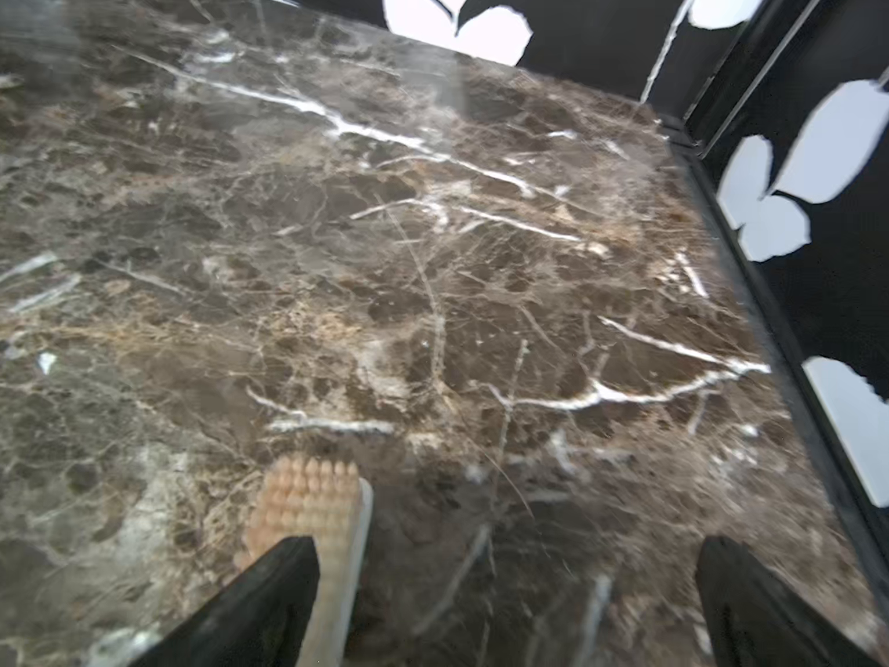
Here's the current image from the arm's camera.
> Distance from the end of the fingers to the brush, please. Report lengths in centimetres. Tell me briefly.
6.8 cm in a straight line.
